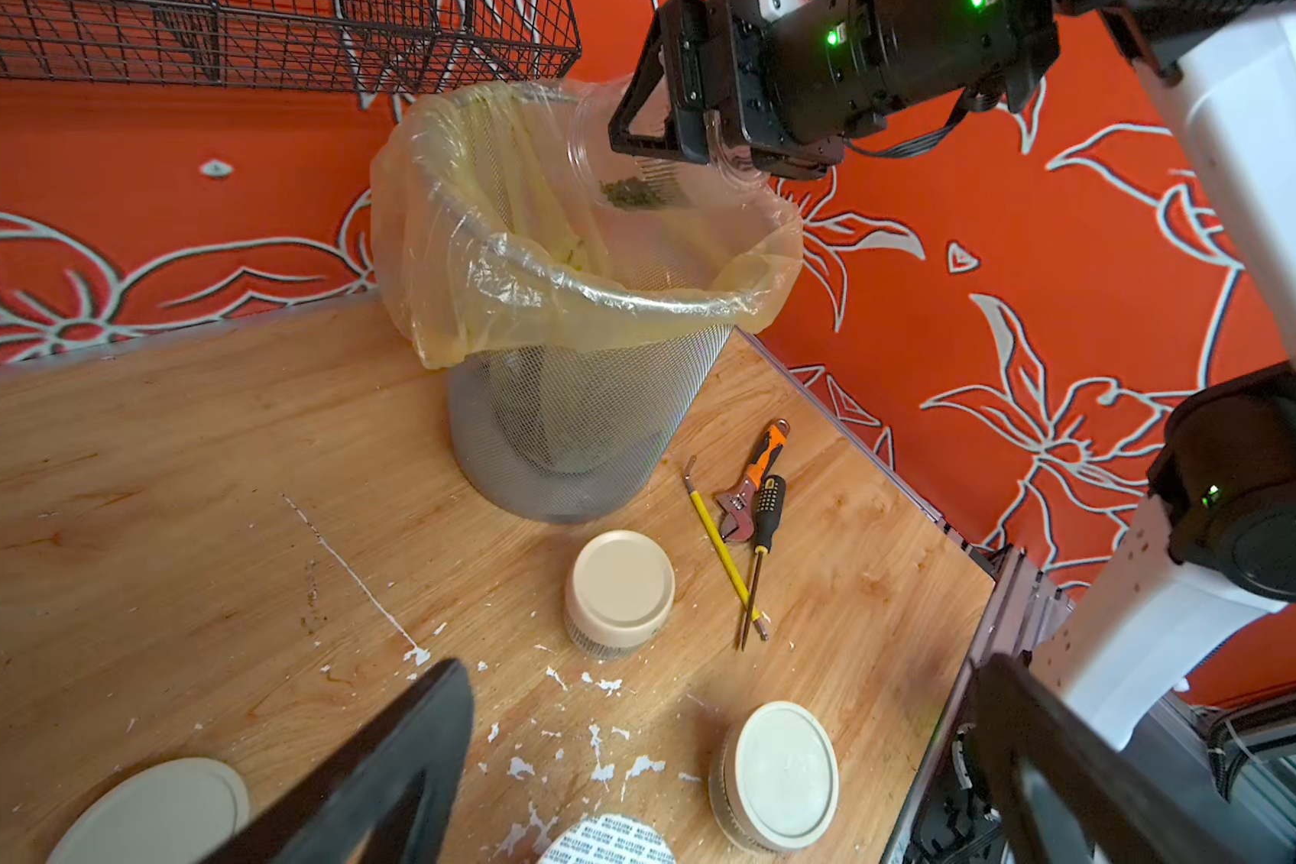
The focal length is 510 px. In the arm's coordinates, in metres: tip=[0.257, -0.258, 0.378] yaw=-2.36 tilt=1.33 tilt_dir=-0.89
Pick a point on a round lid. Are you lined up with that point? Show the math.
Round lid: at (173, 811)
Where the gripper would land if lowered straight down: below the picture
Error right in the picture ≈ -0.191 m
Error up in the picture ≈ 0.030 m
Picture right, in the arm's axes = (cos(yaw), sin(yaw)) = (cos(-2.36), sin(-2.36)) = (-0.710, -0.704)
Picture up, in the arm's axes = (-sin(yaw), cos(yaw)) = (0.704, -0.710)
Move = error right × picture right + error up × picture up = -0.191 × (-0.710, -0.704) + 0.030 × (0.704, -0.710) = (0.157, 0.113) m
Goal = tip + move = (0.257, -0.258) + (0.157, 0.113) = (0.414, -0.145) m
Length of the move = √(0.157² + 0.113²) = 0.193 m
Lined up (within 0.02 m)? 0.193 ≥ 0.02, so no
